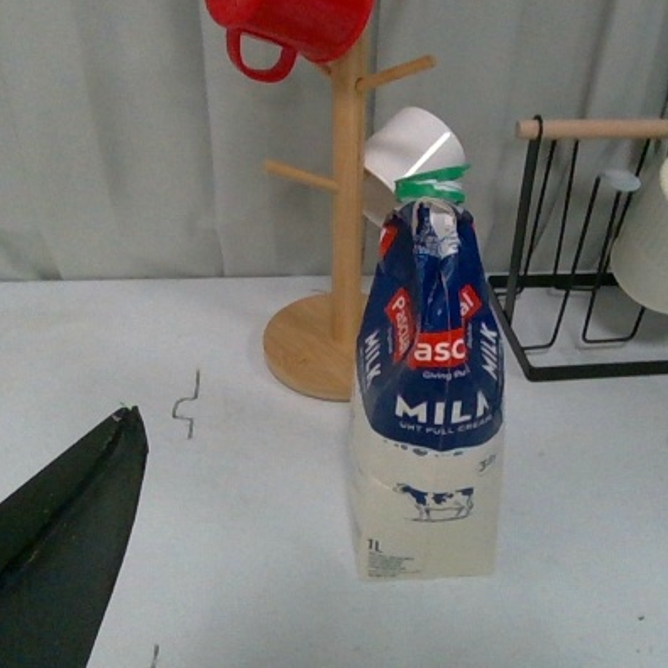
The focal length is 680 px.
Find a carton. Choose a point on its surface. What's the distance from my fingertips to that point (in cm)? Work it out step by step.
Where the fingertips would meet: pixel (407, 414), depth ≈ 10.2 cm
Carton: pixel (430, 415), depth ≈ 27.7 cm
Forward = object depth − fingertip depth = 27.7 − 10.2 = 17.5 cm
Right of the fingertips ≈ 2.5 cm
Down from the fingertips ≈ 3.7 cm
Distance = √(forward² + right² + down²) = √(17.5² + 2.5² + 3.7²) = 18.1 cm
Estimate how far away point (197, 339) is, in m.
0.542
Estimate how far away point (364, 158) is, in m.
0.456
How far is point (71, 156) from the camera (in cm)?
52.0
